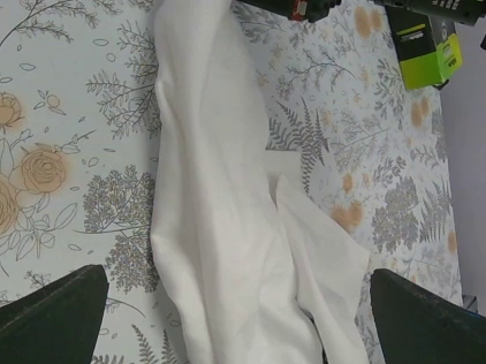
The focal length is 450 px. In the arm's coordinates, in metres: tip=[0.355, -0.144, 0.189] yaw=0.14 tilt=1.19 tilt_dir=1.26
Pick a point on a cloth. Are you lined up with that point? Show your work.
Cloth: pixel (262, 274)
Where the gripper would land if lowered vertically: (27, 273)
Offset right in the image ≈ 0.163 m
Offset up in the image ≈ -0.001 m
Image right, in the arm's axes = (cos(yaw), sin(yaw)) = (cos(0.14), sin(0.14)) = (0.990, 0.140)
Image up, in the arm's axes = (-sin(yaw), cos(yaw)) = (-0.140, 0.990)
Move = offset right * image right + offset up * image up = 0.163 * (0.990, 0.140) + (-0.001) * (-0.140, 0.990) = (0.162, 0.022) m
Target = tip + move = (0.355, -0.144) + (0.162, 0.022) = (0.517, -0.122) m
Distance to move = sqrt(0.162^2 + 0.022^2) = 0.163 m
Lined up (within 0.02 m)? 0.163 >= 0.02, so no
